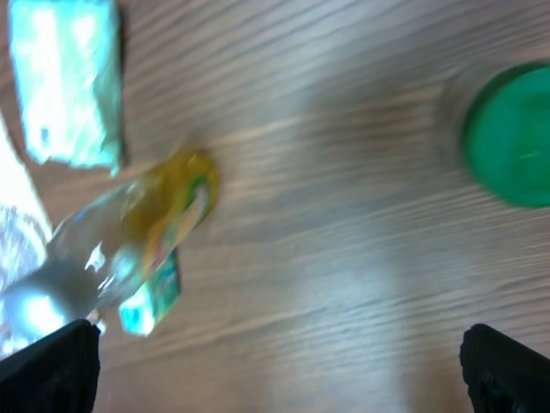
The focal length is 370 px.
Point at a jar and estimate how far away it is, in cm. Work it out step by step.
Pixel: (544, 133)
Endpoints: (533, 62), (533, 207)
Apparent size = 207 - 62 = 145 px
True size ≈ 6.5 cm
Depth = focal length · true size / apparent size = 370 · 6.5 / 145 = 16.6 cm
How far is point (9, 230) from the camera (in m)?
0.328
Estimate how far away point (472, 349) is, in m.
0.090
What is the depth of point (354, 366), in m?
0.342
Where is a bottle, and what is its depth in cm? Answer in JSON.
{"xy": [123, 246], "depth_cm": 17.4}
